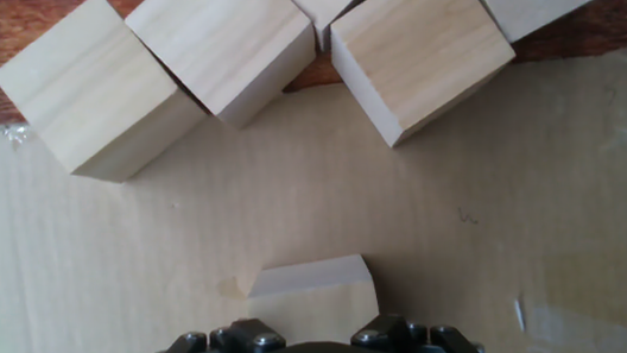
### Zoomed in at the bottom of this image and scrolling up, which of the small block at pixel (222, 26) or the tiny wooden cube at pixel (106, 108) comes into view first?
the tiny wooden cube

### A person stands across from the camera looking straight at it. To that person, is the tiny wooden cube at pixel (106, 108) on the right or left side of the small block at pixel (222, 26)?
right

